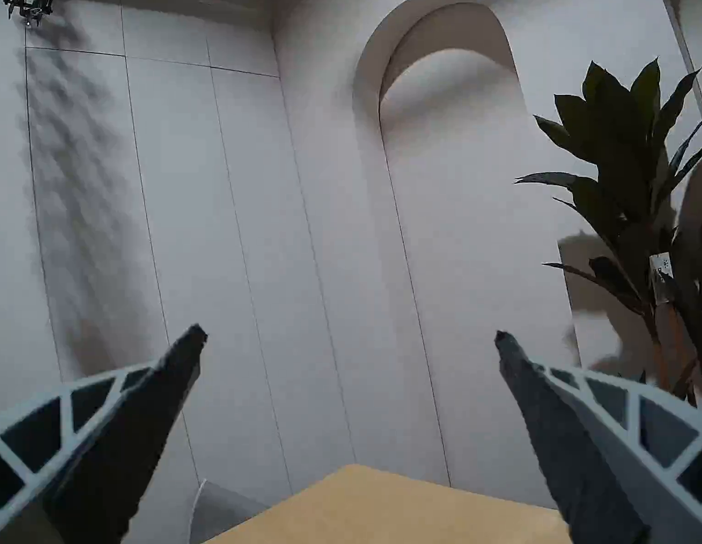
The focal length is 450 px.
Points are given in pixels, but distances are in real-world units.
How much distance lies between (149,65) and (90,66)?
252 millimetres

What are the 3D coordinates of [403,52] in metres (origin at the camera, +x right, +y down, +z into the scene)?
(0.241, -1.012, 1.964)

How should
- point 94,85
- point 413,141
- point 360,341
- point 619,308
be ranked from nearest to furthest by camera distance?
1. point 619,308
2. point 94,85
3. point 413,141
4. point 360,341

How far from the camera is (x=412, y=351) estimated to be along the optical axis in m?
2.054

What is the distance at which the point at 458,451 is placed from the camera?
204.2 cm

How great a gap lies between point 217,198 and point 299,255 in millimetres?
494

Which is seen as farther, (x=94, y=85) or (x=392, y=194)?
(x=392, y=194)

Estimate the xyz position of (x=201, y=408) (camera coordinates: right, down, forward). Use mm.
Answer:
(-601, 551, 1788)

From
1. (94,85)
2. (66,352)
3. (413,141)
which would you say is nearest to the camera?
(66,352)

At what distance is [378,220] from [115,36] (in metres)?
1.387

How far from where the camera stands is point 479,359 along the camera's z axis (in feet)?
6.221

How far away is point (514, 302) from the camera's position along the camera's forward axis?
173.8 cm

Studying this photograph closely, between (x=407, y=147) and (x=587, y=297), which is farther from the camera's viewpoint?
(x=407, y=147)

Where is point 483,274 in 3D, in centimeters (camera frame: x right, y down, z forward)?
(54.7, 1.6, 182.4)

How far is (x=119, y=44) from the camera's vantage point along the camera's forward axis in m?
1.721

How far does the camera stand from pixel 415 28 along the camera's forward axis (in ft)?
6.200

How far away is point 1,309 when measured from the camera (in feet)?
4.488

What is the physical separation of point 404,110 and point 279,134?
65.1cm

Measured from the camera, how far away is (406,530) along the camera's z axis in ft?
2.183

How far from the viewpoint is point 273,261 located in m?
2.103

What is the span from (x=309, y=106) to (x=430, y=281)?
41.40 inches

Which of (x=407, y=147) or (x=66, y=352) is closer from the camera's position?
(x=66, y=352)

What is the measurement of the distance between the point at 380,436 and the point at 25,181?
6.025 ft
